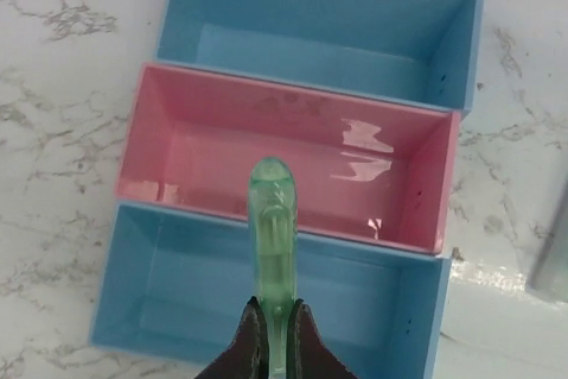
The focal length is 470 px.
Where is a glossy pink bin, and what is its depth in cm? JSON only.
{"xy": [369, 162], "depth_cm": 30.5}
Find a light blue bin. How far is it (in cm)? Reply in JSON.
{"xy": [393, 37], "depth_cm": 29.7}
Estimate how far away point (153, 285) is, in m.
0.30
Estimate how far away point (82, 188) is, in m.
0.31
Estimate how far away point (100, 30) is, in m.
0.32
